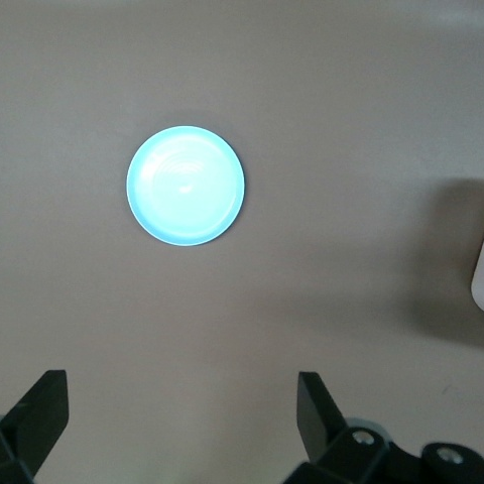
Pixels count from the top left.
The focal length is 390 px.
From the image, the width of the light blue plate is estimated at 18.3 centimeters.
